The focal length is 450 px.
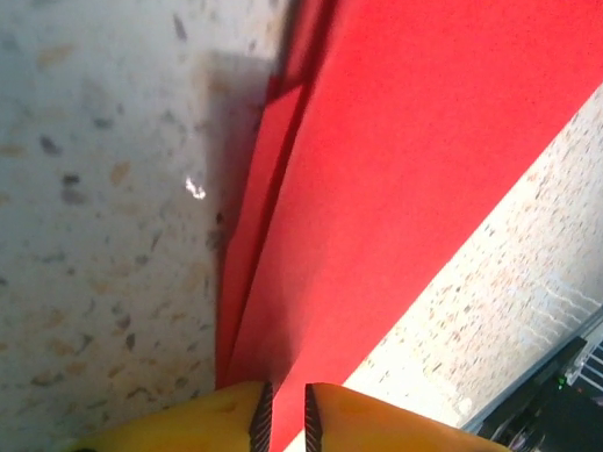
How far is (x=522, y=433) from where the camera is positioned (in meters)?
0.38

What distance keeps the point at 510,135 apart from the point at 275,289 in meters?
0.07

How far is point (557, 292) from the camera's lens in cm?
26.5

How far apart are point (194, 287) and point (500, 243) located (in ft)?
0.38

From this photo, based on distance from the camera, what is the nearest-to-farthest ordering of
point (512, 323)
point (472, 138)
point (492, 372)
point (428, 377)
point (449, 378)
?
point (472, 138) < point (428, 377) < point (449, 378) < point (512, 323) < point (492, 372)

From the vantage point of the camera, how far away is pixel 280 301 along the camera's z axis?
0.08m

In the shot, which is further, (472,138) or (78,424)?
(472,138)

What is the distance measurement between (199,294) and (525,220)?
0.416 feet

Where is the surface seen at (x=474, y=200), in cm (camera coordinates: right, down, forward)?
(4.3, -0.6, 11.4)

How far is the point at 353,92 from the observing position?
0.07 metres

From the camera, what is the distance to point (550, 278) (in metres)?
0.23

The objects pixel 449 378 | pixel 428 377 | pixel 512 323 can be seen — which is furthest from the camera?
pixel 512 323

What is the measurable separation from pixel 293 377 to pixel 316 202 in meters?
0.04

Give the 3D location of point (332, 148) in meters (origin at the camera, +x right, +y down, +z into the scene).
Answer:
(0.005, -0.012, 0.068)

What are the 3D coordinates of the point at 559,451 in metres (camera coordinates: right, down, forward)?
(0.211, 0.184, 0.373)

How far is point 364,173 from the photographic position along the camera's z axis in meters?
0.08

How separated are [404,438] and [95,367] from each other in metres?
0.05

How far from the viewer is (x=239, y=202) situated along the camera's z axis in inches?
2.47

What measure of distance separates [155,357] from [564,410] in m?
0.41

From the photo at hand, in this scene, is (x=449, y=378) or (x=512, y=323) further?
(x=512, y=323)

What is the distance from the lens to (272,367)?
8.8 cm

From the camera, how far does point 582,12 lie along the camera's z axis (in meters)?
0.10

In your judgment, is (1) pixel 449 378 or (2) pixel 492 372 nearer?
(1) pixel 449 378
